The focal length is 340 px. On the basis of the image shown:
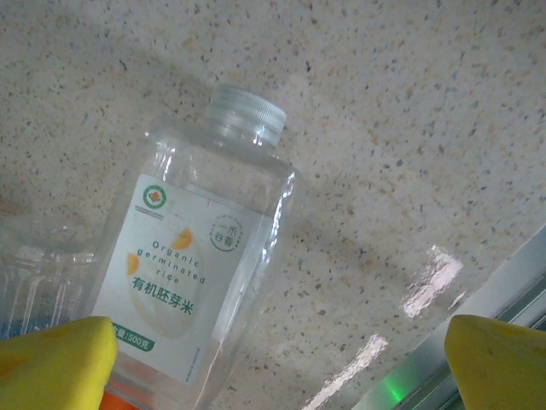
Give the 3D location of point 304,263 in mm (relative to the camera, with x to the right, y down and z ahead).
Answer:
(18, 33, 198)

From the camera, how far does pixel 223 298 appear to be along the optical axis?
0.154 m

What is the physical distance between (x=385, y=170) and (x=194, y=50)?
136mm

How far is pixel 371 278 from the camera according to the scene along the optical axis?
0.192 m

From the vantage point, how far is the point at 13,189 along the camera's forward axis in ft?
0.756

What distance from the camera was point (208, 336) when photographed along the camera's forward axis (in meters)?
0.157

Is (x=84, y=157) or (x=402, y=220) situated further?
(x=84, y=157)

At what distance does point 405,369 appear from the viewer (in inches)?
7.54

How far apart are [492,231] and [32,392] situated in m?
0.204

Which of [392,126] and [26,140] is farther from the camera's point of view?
[26,140]

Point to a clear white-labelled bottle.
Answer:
(192, 256)

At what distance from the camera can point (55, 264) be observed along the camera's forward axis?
0.225 metres

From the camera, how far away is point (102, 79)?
0.710ft

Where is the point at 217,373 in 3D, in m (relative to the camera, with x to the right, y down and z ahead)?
(-0.029, 0.084, 0.169)

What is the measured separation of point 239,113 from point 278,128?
0.83 inches

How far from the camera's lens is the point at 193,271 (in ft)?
0.507

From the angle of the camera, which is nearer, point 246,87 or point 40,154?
point 246,87

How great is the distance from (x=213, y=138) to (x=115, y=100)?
100 millimetres
